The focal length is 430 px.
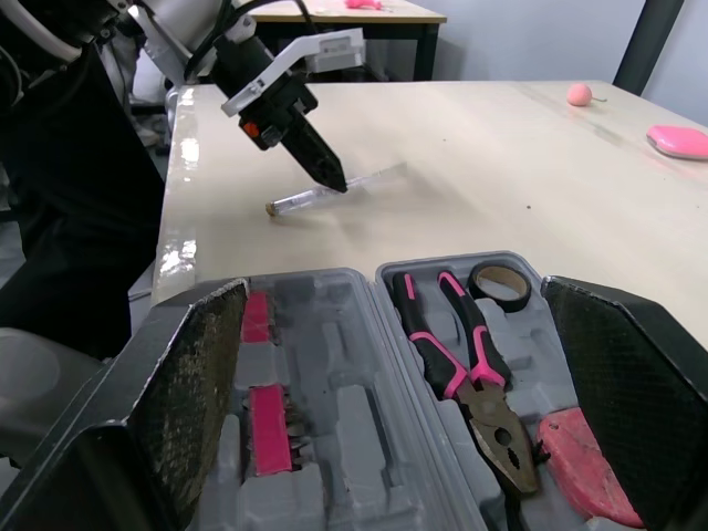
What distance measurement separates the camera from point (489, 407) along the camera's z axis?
23.4cm

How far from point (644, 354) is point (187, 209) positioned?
1.314 ft

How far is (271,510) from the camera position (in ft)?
0.63

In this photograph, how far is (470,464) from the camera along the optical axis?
21.0 cm

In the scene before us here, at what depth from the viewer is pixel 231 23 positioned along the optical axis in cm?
30.4

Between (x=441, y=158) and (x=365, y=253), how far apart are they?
21.4 cm

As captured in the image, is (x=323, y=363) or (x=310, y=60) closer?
(x=323, y=363)

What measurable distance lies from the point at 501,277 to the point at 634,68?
833 mm

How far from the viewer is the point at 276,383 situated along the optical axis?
9.48 inches

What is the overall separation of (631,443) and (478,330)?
0.21m

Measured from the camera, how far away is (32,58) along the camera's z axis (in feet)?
0.89

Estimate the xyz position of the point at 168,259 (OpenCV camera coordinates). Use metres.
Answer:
(-0.152, -0.005, 0.346)

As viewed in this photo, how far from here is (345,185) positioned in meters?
0.41

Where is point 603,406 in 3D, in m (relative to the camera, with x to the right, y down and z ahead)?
(0.045, 0.026, 0.077)

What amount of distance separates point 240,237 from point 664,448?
0.34 metres

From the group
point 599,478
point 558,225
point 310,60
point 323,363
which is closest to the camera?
point 599,478

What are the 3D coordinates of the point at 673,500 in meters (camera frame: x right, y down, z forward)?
(0.046, 0.034, 0.062)

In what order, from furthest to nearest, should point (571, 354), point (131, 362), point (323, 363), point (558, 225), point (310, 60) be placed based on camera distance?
point (558, 225) > point (310, 60) > point (323, 363) > point (571, 354) > point (131, 362)

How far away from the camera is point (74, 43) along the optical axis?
0.28m

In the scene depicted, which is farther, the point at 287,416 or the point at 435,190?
the point at 435,190

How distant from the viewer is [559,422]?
228mm

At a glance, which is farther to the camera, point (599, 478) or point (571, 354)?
point (599, 478)

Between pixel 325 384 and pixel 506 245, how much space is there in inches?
8.40
